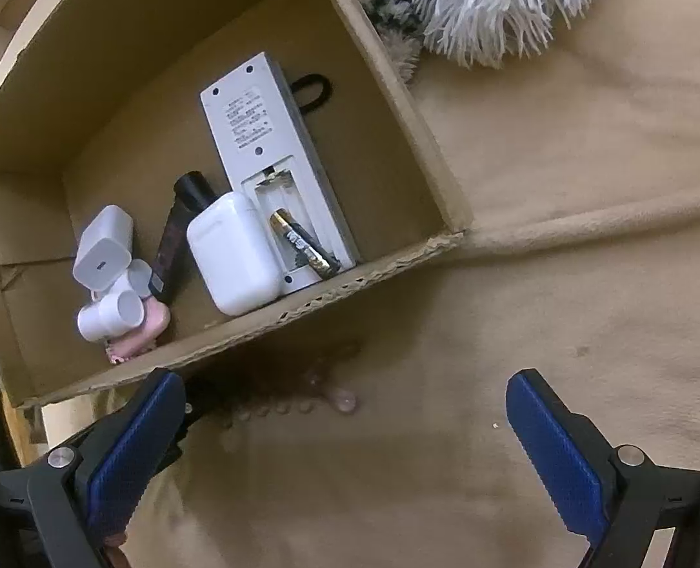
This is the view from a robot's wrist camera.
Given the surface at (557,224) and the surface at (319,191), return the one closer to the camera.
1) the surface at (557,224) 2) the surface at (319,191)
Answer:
1) the surface at (557,224)
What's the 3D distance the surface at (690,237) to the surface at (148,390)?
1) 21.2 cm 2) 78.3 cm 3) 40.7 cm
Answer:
1) 21.2 cm
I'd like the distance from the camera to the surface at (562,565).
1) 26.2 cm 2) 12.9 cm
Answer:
2) 12.9 cm
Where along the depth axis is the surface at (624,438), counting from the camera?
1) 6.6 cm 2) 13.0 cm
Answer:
2) 13.0 cm
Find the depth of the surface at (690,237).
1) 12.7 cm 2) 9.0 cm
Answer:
1) 12.7 cm
